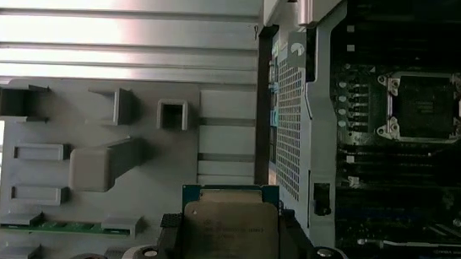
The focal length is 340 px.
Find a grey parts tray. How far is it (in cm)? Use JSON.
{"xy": [100, 153], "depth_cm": 22.8}
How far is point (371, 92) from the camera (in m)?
0.35
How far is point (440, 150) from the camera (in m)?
0.34
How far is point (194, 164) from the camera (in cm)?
36.2
